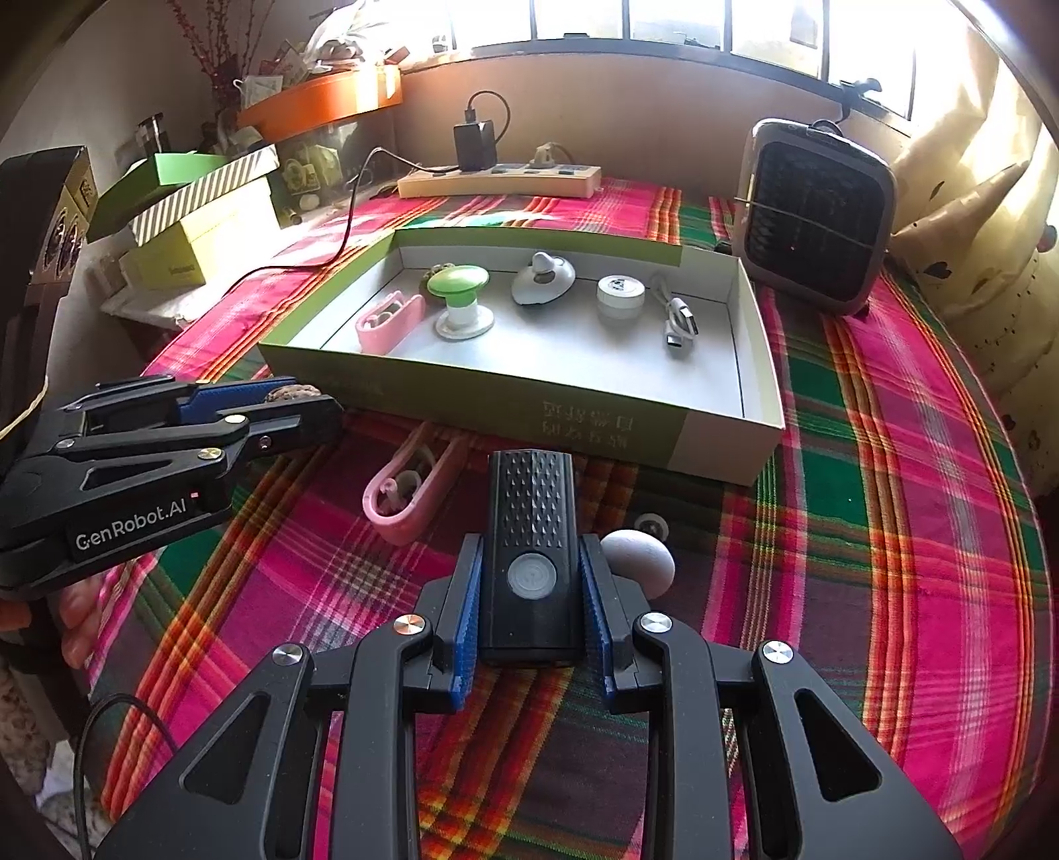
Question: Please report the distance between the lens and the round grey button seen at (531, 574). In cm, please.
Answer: Somewhere near 10.3 centimetres.

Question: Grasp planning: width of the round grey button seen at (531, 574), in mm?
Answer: Probably around 12 millimetres.

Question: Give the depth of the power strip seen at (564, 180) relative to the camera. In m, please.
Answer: Maybe 0.379 metres.

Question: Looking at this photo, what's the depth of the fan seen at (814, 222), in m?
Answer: 0.190 metres, roughly.

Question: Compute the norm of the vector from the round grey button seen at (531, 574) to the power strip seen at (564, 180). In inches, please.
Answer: I'd say 16.8 inches.

